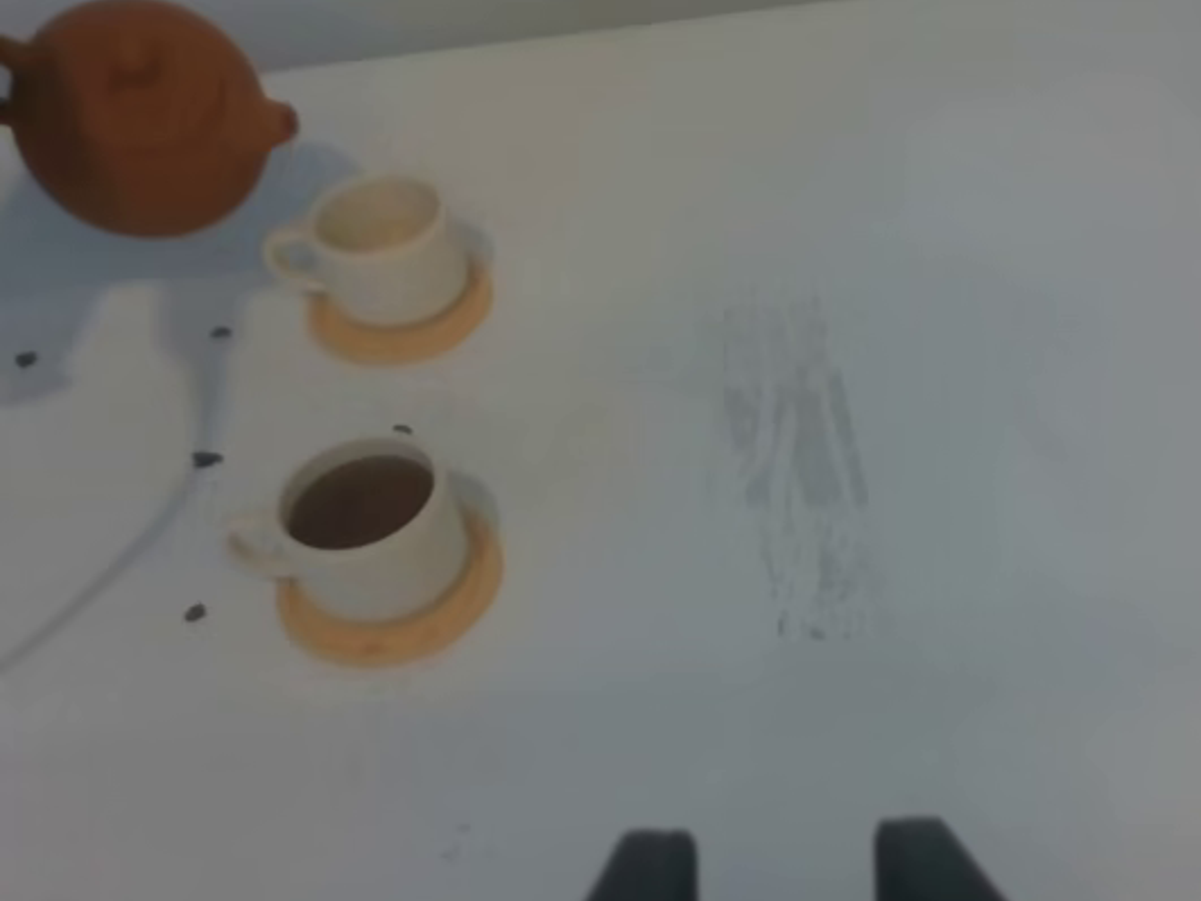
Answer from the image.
The width of the cup located at <378, 243> is 6.3 cm.
The nearer to the camera, of the cup located at <378, 243> and the coaster located at <419, 635>, is the coaster.
The handle located at <283, 238> has a depth from the camera of 51.1 cm.
